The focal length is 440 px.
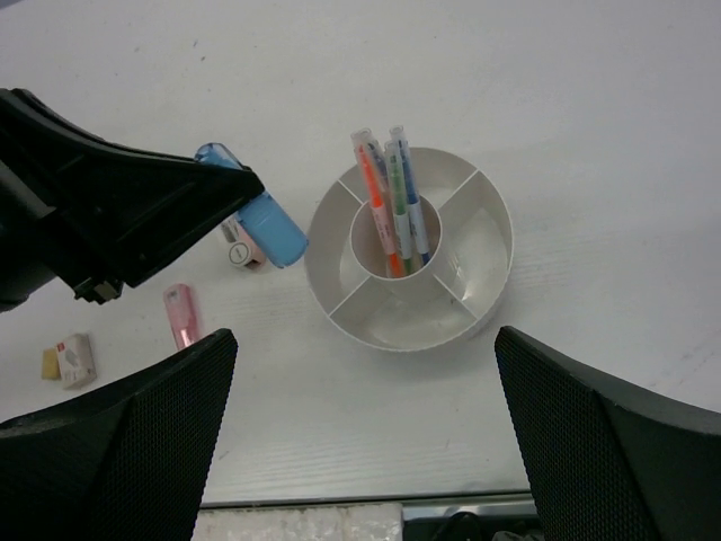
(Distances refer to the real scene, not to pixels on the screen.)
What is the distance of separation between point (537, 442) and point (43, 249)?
0.212 m

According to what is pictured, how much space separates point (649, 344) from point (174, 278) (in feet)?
1.468

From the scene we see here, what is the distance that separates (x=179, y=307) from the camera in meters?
0.447

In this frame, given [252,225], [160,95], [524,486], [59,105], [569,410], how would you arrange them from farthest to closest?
1. [59,105]
2. [160,95]
3. [524,486]
4. [252,225]
5. [569,410]

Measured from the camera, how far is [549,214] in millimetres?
378

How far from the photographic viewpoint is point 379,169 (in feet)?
0.871

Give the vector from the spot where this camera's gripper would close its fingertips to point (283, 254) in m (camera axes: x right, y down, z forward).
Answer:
(-0.051, -0.032, 0.120)

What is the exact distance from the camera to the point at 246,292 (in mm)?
444

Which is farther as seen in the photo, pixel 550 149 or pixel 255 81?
pixel 255 81

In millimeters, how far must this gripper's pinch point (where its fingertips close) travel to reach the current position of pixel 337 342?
262

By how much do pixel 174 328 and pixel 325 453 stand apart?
19.8cm

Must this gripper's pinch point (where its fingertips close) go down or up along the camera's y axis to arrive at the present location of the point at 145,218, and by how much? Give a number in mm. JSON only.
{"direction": "up", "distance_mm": 47}

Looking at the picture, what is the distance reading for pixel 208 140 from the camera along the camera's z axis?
0.497 metres

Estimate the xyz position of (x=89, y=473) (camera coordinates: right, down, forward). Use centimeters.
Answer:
(-4.7, 3.3, 7.4)

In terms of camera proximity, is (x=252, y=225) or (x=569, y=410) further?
(x=252, y=225)

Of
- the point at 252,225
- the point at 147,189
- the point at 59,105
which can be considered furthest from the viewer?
the point at 59,105

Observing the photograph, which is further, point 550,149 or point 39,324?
point 39,324

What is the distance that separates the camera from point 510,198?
0.389 meters

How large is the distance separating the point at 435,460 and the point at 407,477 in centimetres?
2.8

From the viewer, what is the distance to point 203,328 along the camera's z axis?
1.473 ft

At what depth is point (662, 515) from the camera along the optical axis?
2.66 inches

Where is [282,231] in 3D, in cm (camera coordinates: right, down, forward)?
(-5.2, -2.7, 26.5)

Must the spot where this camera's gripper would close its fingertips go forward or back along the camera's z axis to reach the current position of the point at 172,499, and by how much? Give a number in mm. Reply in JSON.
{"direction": "back", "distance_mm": 45}

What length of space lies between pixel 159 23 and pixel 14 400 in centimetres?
48.9

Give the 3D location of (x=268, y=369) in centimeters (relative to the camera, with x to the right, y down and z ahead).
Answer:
(-9.6, 8.7, 42.0)

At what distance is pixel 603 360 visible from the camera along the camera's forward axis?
0.344 m

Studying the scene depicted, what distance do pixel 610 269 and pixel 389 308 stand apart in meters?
0.181
